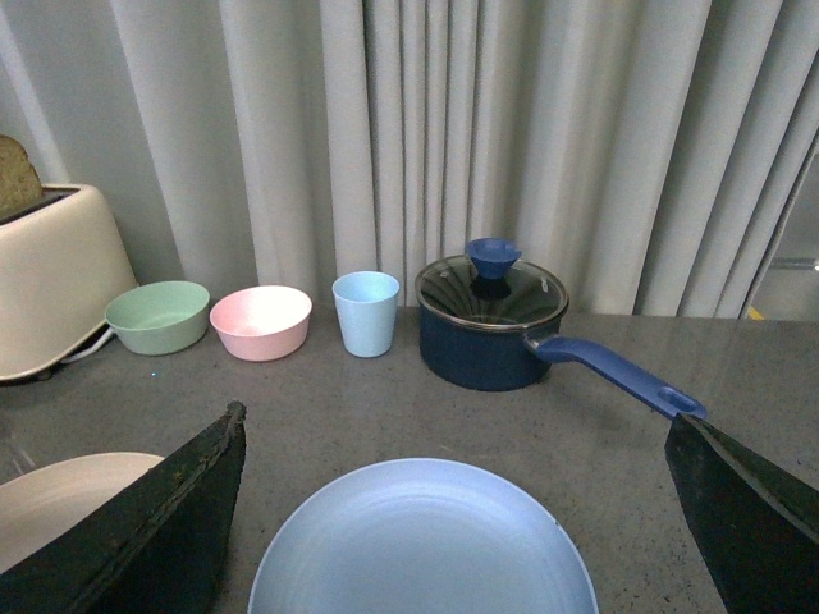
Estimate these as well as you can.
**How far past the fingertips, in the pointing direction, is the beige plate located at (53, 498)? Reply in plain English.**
The along-axis distance from the fingertips to the beige plate located at (53, 498) works out to 19.5 centimeters.

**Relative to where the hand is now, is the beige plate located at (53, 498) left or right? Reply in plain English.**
The side of the gripper that the beige plate located at (53, 498) is on is the left.

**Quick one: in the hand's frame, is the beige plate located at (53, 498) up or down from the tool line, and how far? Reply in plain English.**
In the gripper's frame, the vertical correction needed to align with the beige plate located at (53, 498) is 25.7 centimeters down.

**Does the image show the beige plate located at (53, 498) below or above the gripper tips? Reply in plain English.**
The beige plate located at (53, 498) appears below the gripper tips in the image.

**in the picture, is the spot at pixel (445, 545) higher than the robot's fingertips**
No.

